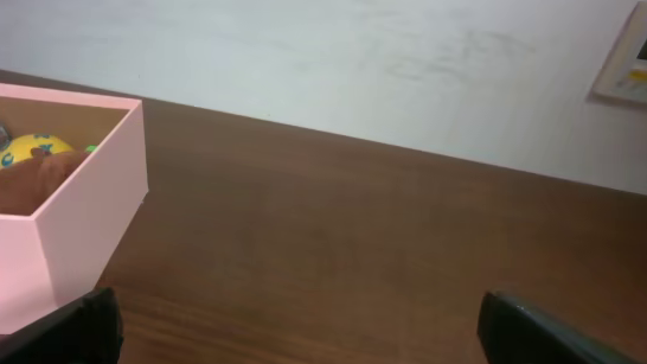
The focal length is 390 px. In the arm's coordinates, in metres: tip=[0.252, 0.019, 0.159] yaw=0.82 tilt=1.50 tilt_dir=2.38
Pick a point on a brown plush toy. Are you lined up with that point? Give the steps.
Brown plush toy: at (14, 191)
Where the gripper would land if lowered straight down: below the image
Error right in the image ≈ -0.196 m
Error up in the image ≈ 0.163 m
Image right, in the arm's axes = (cos(yaw), sin(yaw)) = (cos(0.82), sin(0.82)) = (0.682, 0.731)
Image up, in the arm's axes = (-sin(yaw), cos(yaw)) = (-0.731, 0.682)
Move = error right * image right + error up * image up = -0.196 * (0.682, 0.731) + 0.163 * (-0.731, 0.682) = (-0.253, -0.032) m
New position = tip + move = (0.252, 0.019) + (-0.253, -0.032) = (-0.001, -0.013) m
Length of the move = sqrt((-0.253)^2 + (-0.032)^2) = 0.255 m
Lined up (within 0.02 m)? 0.255 >= 0.02, so no
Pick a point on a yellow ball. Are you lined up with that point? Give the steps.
Yellow ball: at (21, 148)
Where the gripper would land if lowered straight down: below the image
Error right in the image ≈ -0.235 m
Error up in the image ≈ 0.231 m
Image right, in the arm's axes = (cos(yaw), sin(yaw)) = (cos(0.82), sin(0.82)) = (0.682, 0.731)
Image up, in the arm's axes = (-sin(yaw), cos(yaw)) = (-0.731, 0.682)
Move = error right * image right + error up * image up = -0.235 * (0.682, 0.731) + 0.231 * (-0.731, 0.682) = (-0.329, -0.014) m
New position = tip + move = (0.252, 0.019) + (-0.329, -0.014) = (-0.077, 0.005) m
Length of the move = sqrt((-0.329)^2 + (-0.014)^2) = 0.329 m
Lined up (within 0.02 m)? 0.329 >= 0.02, so no
